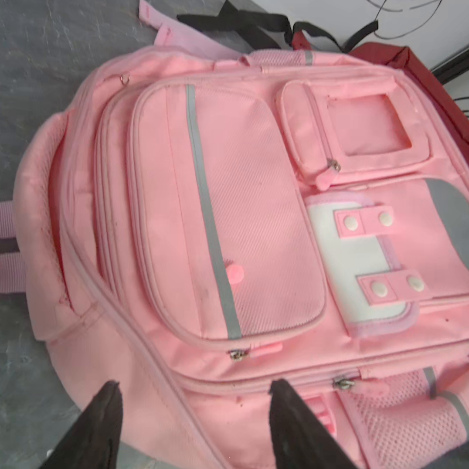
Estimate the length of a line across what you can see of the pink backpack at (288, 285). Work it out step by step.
Physical size ~ 35.5 cm
Endpoints: (81, 86), (456, 446)
Apparent size = sqrt((456 - 81)**2 + (446 - 86)**2) = 520 px
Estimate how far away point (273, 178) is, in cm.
24.6
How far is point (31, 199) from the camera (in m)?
0.170
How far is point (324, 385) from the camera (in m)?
0.195
